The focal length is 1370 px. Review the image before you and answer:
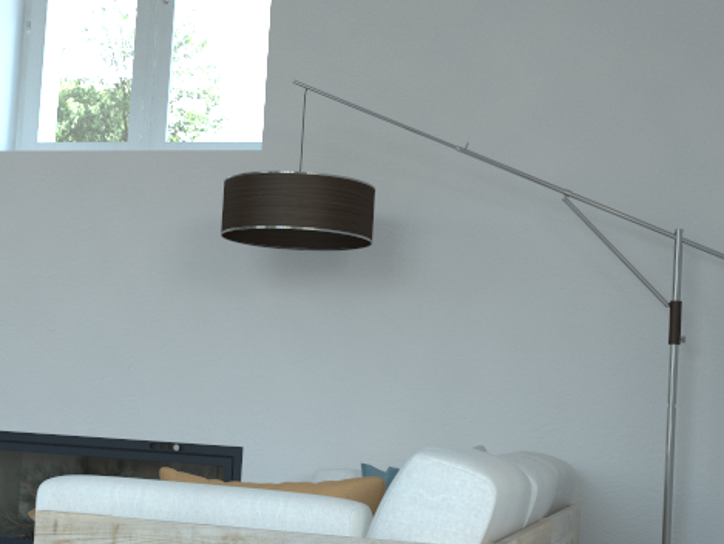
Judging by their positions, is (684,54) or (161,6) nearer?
(684,54)

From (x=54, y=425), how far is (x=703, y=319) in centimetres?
222

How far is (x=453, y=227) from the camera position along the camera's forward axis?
15.0ft

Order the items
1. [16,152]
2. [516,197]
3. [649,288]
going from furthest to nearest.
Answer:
[16,152] → [516,197] → [649,288]

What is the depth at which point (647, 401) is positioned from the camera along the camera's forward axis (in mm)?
4361

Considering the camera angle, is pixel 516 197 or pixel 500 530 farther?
pixel 516 197

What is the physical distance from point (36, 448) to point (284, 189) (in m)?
1.49

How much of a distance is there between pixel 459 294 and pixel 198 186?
0.99 meters

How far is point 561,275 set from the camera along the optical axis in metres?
4.47

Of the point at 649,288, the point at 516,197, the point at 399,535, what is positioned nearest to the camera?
the point at 399,535

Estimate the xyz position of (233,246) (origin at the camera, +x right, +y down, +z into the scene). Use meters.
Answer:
(-0.44, -0.09, 4.72)

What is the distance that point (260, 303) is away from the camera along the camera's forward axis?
4670 mm

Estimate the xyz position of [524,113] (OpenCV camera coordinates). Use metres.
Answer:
(0.52, -0.51, 4.56)

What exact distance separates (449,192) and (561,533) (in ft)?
4.66

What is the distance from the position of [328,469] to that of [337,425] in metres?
0.25

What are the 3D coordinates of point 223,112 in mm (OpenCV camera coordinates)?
(-521, -597, 5127)

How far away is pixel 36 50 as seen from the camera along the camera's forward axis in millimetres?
5323

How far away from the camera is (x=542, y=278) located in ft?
14.7

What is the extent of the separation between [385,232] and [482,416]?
69 cm

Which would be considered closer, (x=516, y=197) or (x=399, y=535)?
(x=399, y=535)

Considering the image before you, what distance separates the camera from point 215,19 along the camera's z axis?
17.0 feet

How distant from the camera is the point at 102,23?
5.28 meters

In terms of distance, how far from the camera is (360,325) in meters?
4.59
